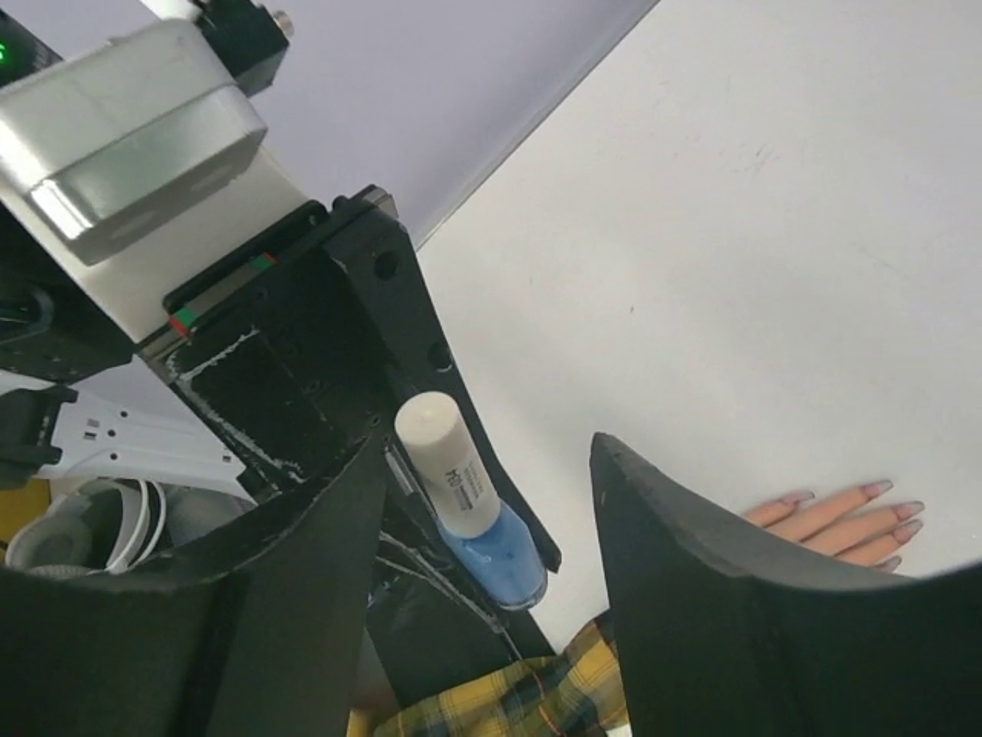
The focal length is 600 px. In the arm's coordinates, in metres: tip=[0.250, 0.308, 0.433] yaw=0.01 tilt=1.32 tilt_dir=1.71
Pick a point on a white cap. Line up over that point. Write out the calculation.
White cap: pixel (431, 429)
Spot straight below the gripper: (487, 446)
Offset right in the image: about -0.002 m
Offset up in the image: about -0.001 m
Image right, in the arm's axes = (cos(yaw), sin(yaw)) = (cos(0.01), sin(0.01)) = (1.000, 0.010)
Image up, in the arm's axes = (-sin(yaw), cos(yaw)) = (-0.010, 1.000)
Move = offset right * image right + offset up * image up = -0.002 * (1.000, 0.010) + (-0.001) * (-0.010, 1.000) = (-0.002, -0.001) m
Target = tip + move = (0.250, 0.308) + (-0.002, -0.001) = (0.248, 0.307) m
Distance to move = sqrt((-0.002)^2 + (-0.001)^2) = 0.002 m
Lined up before the move (within 0.02 m)? 0.002 < 0.02, so yes
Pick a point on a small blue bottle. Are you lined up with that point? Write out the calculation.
Small blue bottle: pixel (488, 538)
Spot straight below the gripper: (487, 446)
Offset right in the image: about -0.008 m
Offset up in the image: about -0.020 m
Image right, in the arm's axes = (cos(yaw), sin(yaw)) = (cos(0.01), sin(0.01)) = (1.000, 0.010)
Image up, in the arm's axes = (-sin(yaw), cos(yaw)) = (-0.010, 1.000)
Move = offset right * image right + offset up * image up = -0.008 * (1.000, 0.010) + (-0.020) * (-0.010, 1.000) = (-0.008, -0.020) m
Target = tip + move = (0.250, 0.308) + (-0.008, -0.020) = (0.242, 0.288) m
Distance to move = sqrt((-0.008)^2 + (-0.020)^2) = 0.022 m
Lined up (within 0.02 m)? 0.022 >= 0.02, so no
